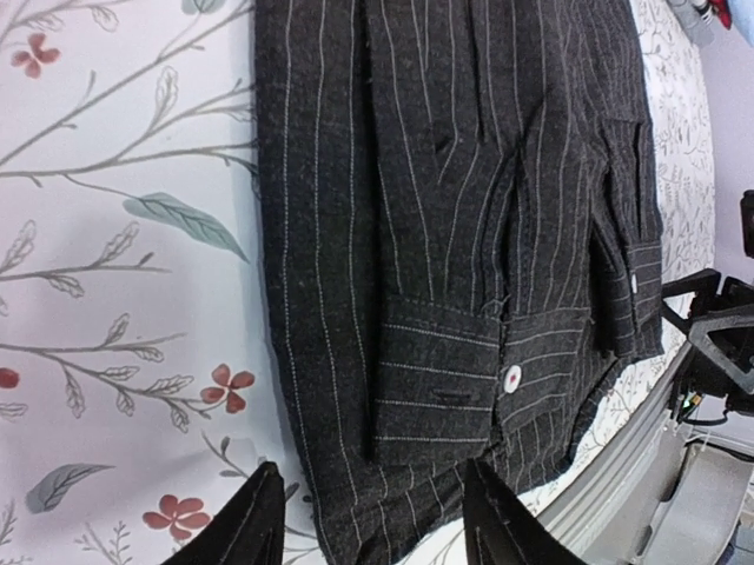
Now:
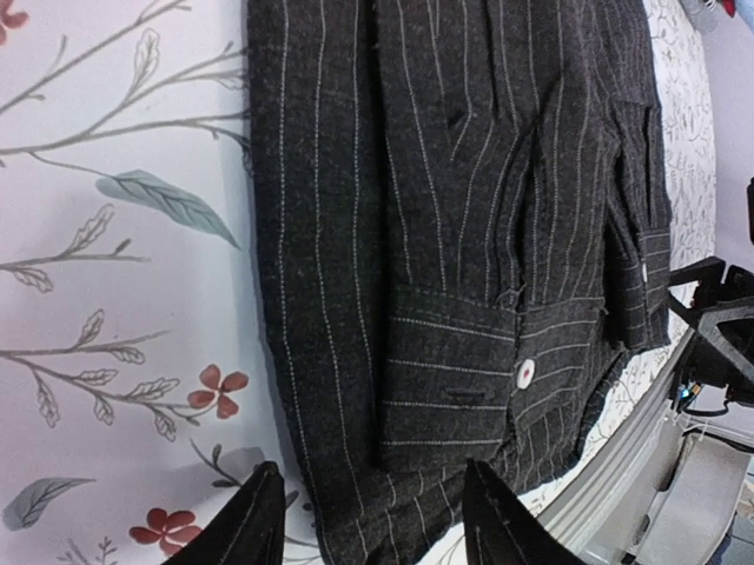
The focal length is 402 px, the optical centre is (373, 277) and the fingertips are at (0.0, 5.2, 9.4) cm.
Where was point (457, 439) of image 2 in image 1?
[444, 437]
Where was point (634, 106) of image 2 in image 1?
[624, 123]
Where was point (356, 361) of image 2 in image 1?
[351, 363]
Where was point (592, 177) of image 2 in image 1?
[574, 194]
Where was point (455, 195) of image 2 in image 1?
[442, 214]
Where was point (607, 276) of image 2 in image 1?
[593, 287]
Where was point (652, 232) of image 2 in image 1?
[642, 245]
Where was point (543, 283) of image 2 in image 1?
[528, 294]
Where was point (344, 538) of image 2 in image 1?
[339, 525]
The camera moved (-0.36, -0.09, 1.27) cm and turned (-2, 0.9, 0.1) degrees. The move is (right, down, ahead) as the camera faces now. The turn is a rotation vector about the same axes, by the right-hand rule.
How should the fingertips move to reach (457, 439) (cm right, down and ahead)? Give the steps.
In image 1: (444, 437)
Lens distortion: small
Without the rotation = (444, 437) rotated by (2, -0.9, -0.1) degrees = (437, 420)
Shift in x = 437 − 457 = -20 px
Pixels from centre = 437 − 373 = 64 px
Depth = (focal length × move right − pixels from centre × move ahead) / shift = (402 × (-0.36) − 64 × 1.27) / (-20) = (-144.72 − 81.28) / (-20) = -226 / (-20) = 11.3 cm
Right of the camera ≈ 2.5 cm
Down from the camera ≈ 4.9 cm
From the fingertips = (right, down, depth) − fingertips = (2.5, 4.9, 11.3) − (0.0, 5.2, 9.4) = (2.5, -0.3, 1.9) cm
Between the fingers? no
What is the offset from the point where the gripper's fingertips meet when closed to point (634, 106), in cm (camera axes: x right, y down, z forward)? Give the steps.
In image 1: (624, 123)
Lens distortion: too large to triangulate
Estimated depth ≈ 19.2 cm
Right of the camera ≈ 15.7 cm
Down from the camera ≈ -10.3 cm
From the fingertips = (right, down, depth) − fingertips = (15.7, -10.3, 19.2) − (0.0, 5.2, 9.4) = (15.7, -15.5, 9.8) cm
Between the fingers? no
